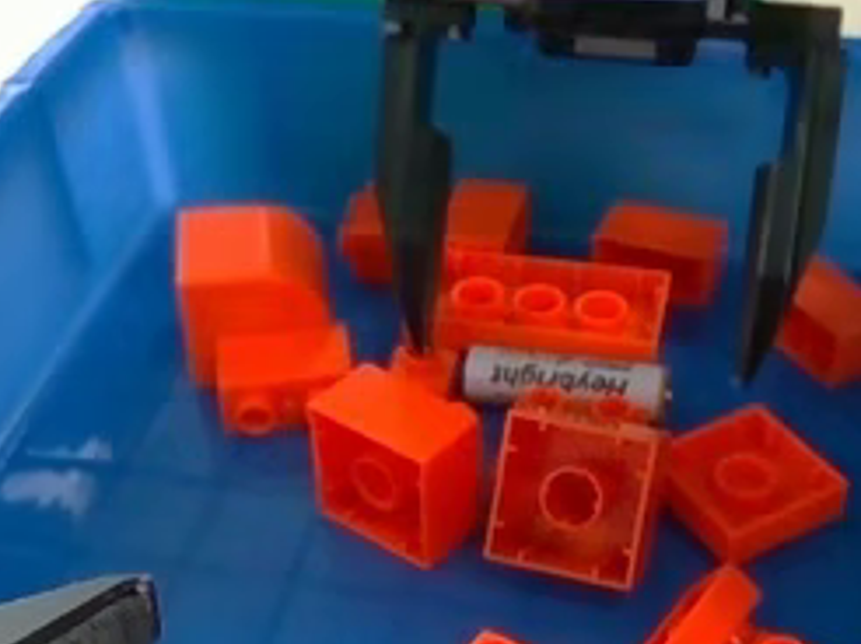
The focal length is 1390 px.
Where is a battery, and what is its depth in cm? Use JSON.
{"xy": [498, 376], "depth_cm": 30.3}
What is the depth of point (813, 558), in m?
0.28
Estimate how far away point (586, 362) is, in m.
0.30
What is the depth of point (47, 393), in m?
0.32
